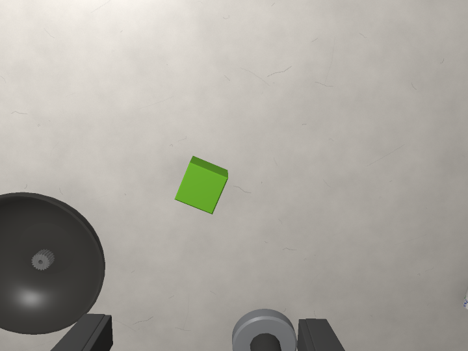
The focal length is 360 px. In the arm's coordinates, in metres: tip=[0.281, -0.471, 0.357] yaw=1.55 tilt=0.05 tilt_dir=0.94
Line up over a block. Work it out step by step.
Block: pixel (202, 184)
Spot straight below the gripper: (218, 160)
Offset right in the picture ~ -0.017 m
Offset up in the picture ~ -0.019 m
Picture right, in the arm's axes = (cos(yaw), sin(yaw)) = (cos(1.55), sin(1.55)) = (0.021, 1.000)
Picture up, in the arm's axes = (-sin(yaw), cos(yaw)) = (-1.000, 0.021)
Move = offset right * picture right + offset up * picture up = -0.017 * (0.021, 1.000) + (-0.019) * (-1.000, 0.021) = (0.019, -0.017) m
New position = tip + move = (0.281, -0.471) + (0.019, -0.017) = (0.300, -0.488) m
Distance to move = sqrt(0.019**2 + (-0.017)**2) = 0.025 m
Lined up already (within 0.02 m)? 0.025 >= 0.02, so no
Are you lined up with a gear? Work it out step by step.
Gear: pixel (43, 259)
Spot straight below the gripper: (218, 160)
Offset right in the picture ~ -0.221 m
Offset up in the picture ~ -0.127 m
Picture right, in the arm's axes = (cos(yaw), sin(yaw)) = (cos(1.55), sin(1.55)) = (0.021, 1.000)
Picture up, in the arm's axes = (-sin(yaw), cos(yaw)) = (-1.000, 0.021)
Move = offset right * picture right + offset up * picture up = -0.221 * (0.021, 1.000) + (-0.127) * (-1.000, 0.021) = (0.122, -0.224) m
New position = tip + move = (0.281, -0.471) + (0.122, -0.224) = (0.403, -0.695) m
Distance to move = sqrt(0.122**2 + (-0.224)**2) = 0.255 m
Lined up (within 0.02 m)? 0.255 >= 0.02, so no
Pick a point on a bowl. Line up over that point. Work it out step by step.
Bowl: pixel (54, 285)
Spot straight below the gripper: (218, 160)
Offset right in the picture ~ -0.216 m
Offset up in the picture ~ -0.169 m
Picture right, in the arm's axes = (cos(yaw), sin(yaw)) = (cos(1.55), sin(1.55)) = (0.021, 1.000)
Picture up, in the arm's axes = (-sin(yaw), cos(yaw)) = (-1.000, 0.021)
Move = offset right * picture right + offset up * picture up = -0.216 * (0.021, 1.000) + (-0.169) * (-1.000, 0.021) = (0.164, -0.220) m
New position = tip + move = (0.281, -0.471) + (0.164, -0.220) = (0.445, -0.691) m
Distance to move = sqrt(0.164**2 + (-0.220)**2) = 0.274 m
Lined up already (within 0.02 m)? 0.274 >= 0.02, so no
